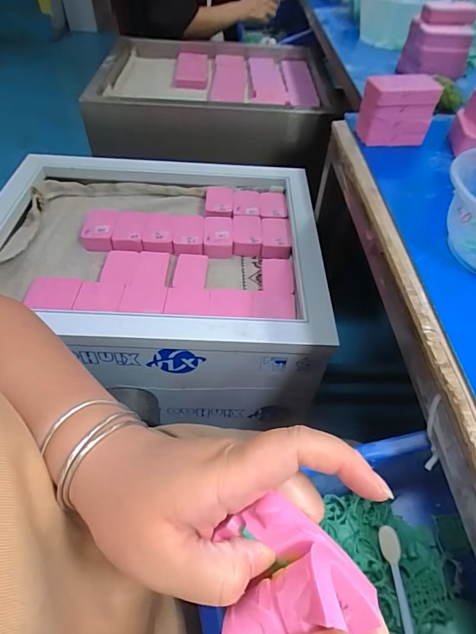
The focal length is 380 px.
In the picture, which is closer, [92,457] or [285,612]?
[285,612]

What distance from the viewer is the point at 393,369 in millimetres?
1078

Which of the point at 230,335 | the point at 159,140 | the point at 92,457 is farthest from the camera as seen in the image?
the point at 159,140

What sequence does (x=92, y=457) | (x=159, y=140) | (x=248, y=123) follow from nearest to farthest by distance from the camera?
(x=92, y=457)
(x=248, y=123)
(x=159, y=140)

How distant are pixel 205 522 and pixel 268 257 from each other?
47.9 centimetres

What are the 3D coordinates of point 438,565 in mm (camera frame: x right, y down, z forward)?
(149, 185, 286)

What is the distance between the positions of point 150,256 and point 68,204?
0.733ft

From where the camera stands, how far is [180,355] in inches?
18.63

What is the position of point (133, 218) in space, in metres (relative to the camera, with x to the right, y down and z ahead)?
(-0.165, -0.156, 0.607)

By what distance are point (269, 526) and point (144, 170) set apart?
2.169ft

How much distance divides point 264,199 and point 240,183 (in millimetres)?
60

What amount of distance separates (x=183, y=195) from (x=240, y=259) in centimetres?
19.0

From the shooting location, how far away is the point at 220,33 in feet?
3.49

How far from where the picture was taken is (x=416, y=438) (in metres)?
0.29

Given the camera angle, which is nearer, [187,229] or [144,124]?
[187,229]

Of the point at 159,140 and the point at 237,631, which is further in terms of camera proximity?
the point at 159,140

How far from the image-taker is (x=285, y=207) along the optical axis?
0.66 m

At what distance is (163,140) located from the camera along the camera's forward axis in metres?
0.84

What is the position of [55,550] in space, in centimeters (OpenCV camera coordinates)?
(-9.3, 11.9, 19.6)

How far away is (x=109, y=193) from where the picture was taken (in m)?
0.69

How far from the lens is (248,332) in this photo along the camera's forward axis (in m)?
0.46

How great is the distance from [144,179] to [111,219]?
131 mm

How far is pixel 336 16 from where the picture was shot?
0.85 metres
